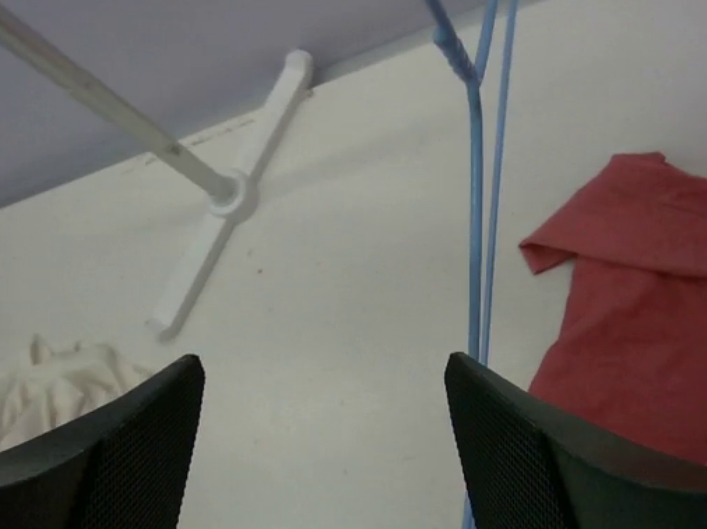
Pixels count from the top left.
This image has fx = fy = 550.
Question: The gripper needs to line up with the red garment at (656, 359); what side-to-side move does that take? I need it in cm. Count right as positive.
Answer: 26.1

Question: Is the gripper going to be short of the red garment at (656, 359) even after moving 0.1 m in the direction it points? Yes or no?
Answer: Yes

